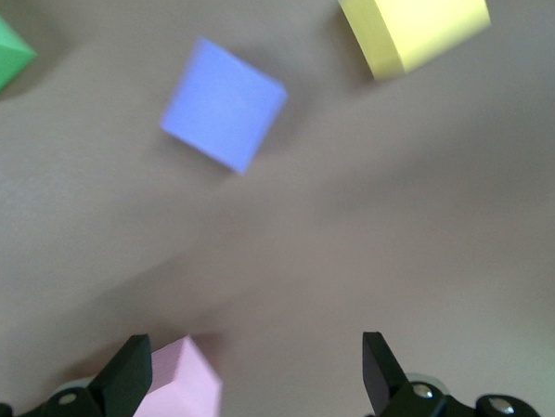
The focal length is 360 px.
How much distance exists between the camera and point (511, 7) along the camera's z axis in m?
0.274

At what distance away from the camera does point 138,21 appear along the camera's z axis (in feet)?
0.857

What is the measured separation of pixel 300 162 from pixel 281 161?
0.015m

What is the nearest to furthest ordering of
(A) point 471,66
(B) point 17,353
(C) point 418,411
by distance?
(C) point 418,411
(A) point 471,66
(B) point 17,353

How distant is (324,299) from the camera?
1.077 ft

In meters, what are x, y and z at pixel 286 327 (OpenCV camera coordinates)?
(0.008, 0.110, 0.333)

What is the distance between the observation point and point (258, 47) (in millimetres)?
271

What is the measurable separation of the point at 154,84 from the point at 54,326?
0.228 metres

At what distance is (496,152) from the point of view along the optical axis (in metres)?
0.302

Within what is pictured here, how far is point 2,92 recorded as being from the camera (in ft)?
0.875

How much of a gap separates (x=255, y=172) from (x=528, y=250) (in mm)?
262

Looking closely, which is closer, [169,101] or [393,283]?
[169,101]

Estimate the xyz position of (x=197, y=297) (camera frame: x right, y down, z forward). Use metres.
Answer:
(-0.071, 0.079, 0.319)

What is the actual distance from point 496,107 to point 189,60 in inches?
9.82

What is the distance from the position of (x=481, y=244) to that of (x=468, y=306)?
6.2cm

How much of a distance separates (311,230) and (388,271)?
8.2 centimetres

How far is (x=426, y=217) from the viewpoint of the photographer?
0.314 meters

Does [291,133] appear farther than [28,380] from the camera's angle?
No

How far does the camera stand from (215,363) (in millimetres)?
338

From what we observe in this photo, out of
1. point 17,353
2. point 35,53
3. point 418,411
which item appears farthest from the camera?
point 17,353

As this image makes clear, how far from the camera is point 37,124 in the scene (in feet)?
0.898

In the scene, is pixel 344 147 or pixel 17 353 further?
pixel 17 353

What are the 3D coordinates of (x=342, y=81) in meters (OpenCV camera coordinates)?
(0.051, -0.100, 0.281)
